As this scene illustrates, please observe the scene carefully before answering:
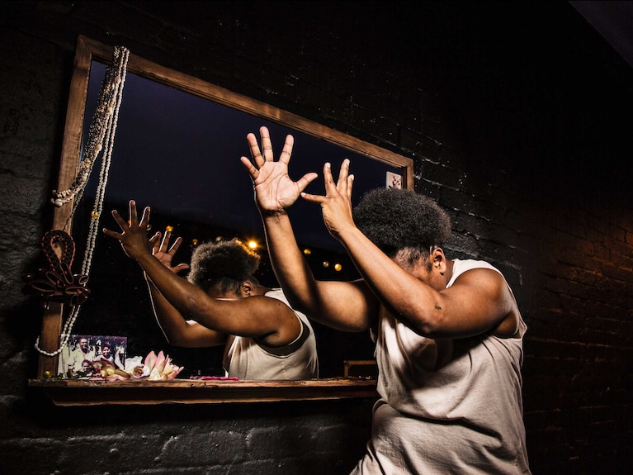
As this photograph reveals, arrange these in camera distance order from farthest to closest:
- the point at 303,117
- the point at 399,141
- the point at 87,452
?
the point at 399,141 → the point at 303,117 → the point at 87,452

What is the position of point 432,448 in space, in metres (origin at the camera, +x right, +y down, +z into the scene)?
(0.36, 0.65, 1.49)

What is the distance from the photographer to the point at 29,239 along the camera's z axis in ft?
4.69

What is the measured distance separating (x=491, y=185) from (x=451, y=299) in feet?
6.11

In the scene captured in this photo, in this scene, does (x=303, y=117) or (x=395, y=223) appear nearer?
(x=395, y=223)

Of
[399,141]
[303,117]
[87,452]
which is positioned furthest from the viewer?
[399,141]

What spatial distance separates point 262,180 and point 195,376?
705 millimetres

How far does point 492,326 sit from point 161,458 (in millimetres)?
1120

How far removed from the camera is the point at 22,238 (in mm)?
1420

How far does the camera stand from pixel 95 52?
1540 millimetres

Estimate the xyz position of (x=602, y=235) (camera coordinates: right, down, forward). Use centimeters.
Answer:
(220, -1, 379)

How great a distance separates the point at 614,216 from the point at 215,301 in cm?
365

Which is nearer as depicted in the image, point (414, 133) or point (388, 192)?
point (388, 192)

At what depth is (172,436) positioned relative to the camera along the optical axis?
1.58 metres

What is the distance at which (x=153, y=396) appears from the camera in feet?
4.92

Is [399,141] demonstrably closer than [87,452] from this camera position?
No

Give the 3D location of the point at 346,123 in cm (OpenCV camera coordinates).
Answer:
(14, -54, 228)

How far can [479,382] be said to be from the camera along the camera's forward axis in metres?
1.51

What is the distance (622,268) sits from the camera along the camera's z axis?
3.92m

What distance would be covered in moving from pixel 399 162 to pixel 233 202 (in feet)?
3.09

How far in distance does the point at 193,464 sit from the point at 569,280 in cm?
281

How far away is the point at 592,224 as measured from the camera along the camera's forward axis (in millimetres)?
3733

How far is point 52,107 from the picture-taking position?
1.51m
